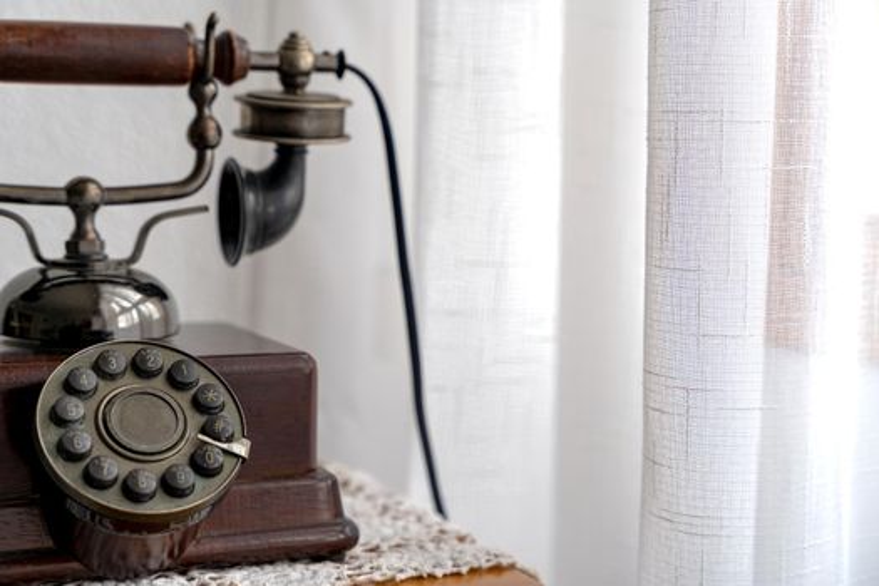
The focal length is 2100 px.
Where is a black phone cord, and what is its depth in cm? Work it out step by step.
Pixel: (404, 283)
Edge pixels: (360, 69), (441, 514)
Apparent size = sqrt((441 - 360)**2 + (514 - 69)**2) = 452 px
True size ~ 17.0 cm
Distance = focal length * true size / apparent size = 2100 * 17.0 / 452 = 79.0 cm
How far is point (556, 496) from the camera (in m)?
0.764
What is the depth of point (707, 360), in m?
0.637
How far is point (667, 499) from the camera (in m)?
0.646
